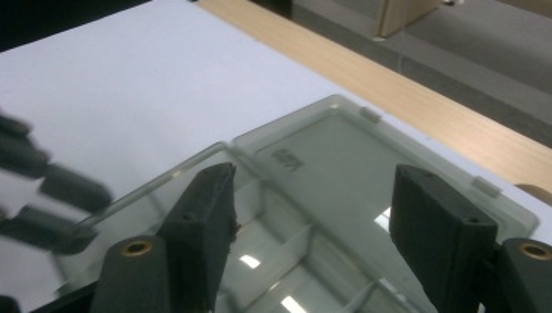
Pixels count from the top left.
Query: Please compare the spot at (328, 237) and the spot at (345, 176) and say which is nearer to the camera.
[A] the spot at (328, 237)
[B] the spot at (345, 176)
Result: A
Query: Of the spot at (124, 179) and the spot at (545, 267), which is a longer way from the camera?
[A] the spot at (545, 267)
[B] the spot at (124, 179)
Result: B
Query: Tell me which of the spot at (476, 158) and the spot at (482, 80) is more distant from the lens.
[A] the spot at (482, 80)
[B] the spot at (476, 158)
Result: A
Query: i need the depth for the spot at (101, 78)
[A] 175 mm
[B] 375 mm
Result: B
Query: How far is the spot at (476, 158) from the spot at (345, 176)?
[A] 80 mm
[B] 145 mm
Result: B
